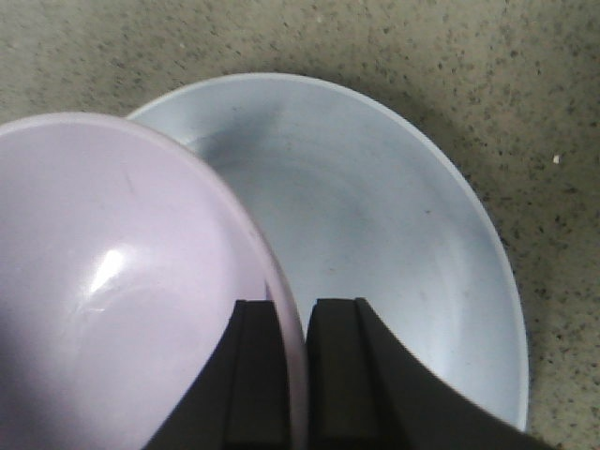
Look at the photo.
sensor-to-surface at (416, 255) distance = 18 centimeters
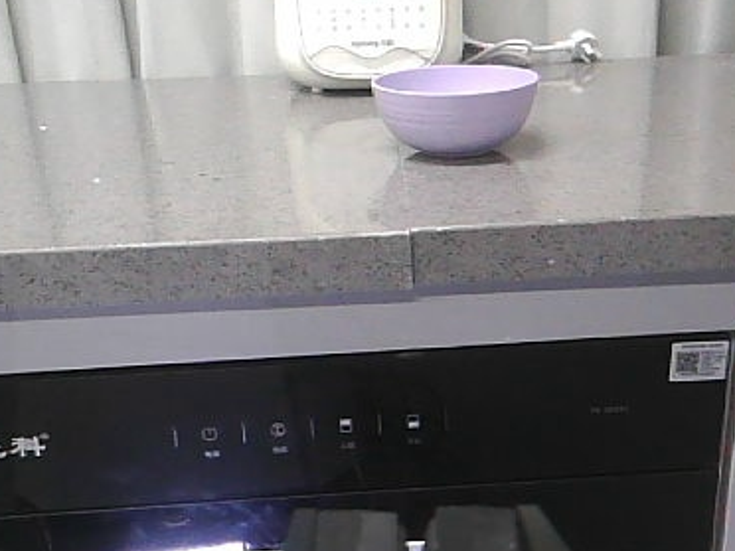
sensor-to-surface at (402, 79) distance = 85 centimeters
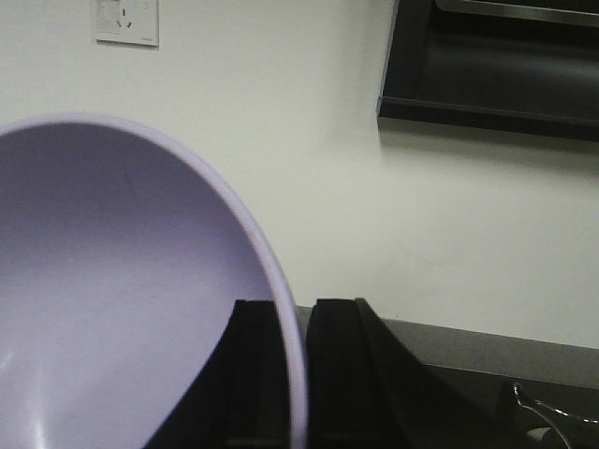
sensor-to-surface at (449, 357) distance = 64 centimeters
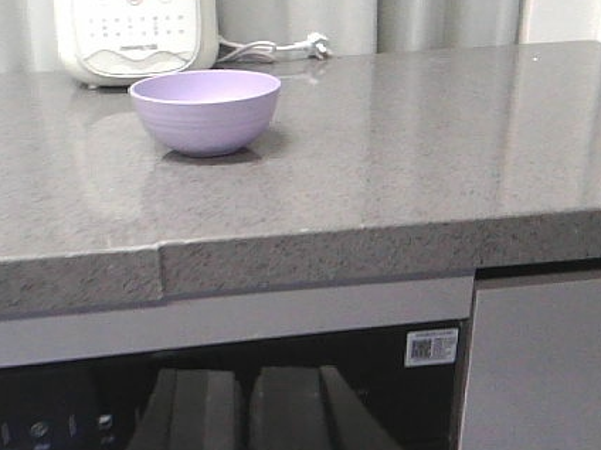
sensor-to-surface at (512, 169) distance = 60 centimeters
